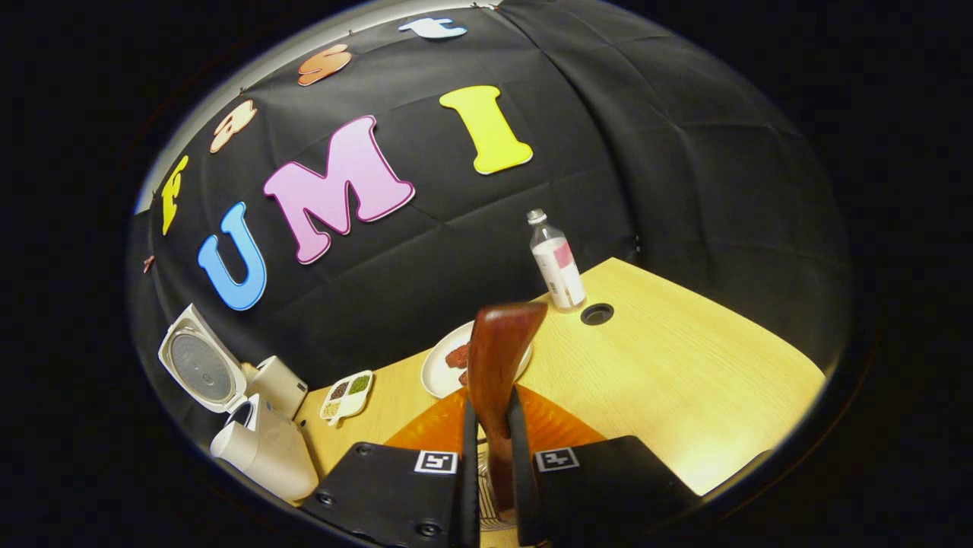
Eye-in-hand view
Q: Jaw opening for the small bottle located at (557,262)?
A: 58 millimetres
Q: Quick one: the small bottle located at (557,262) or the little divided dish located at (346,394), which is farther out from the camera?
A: the little divided dish
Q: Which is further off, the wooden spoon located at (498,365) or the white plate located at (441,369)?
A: the white plate
